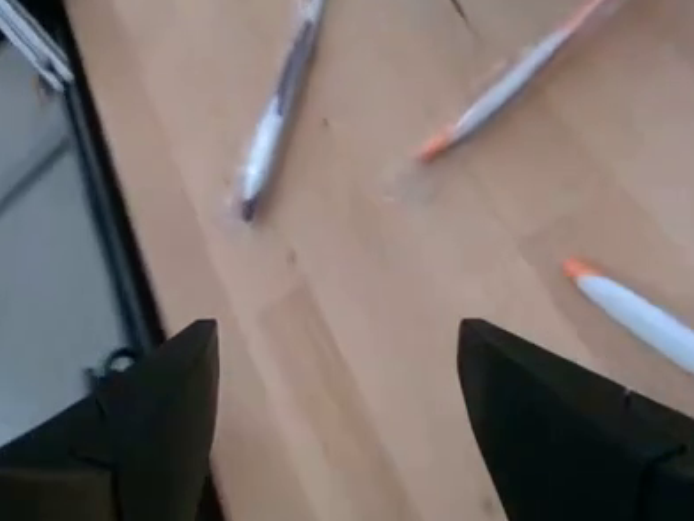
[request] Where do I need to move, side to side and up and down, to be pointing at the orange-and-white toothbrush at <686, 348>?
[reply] 5.1 in to the right, 2.0 in down.
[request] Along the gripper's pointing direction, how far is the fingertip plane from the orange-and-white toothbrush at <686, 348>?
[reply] About 3.2 in.
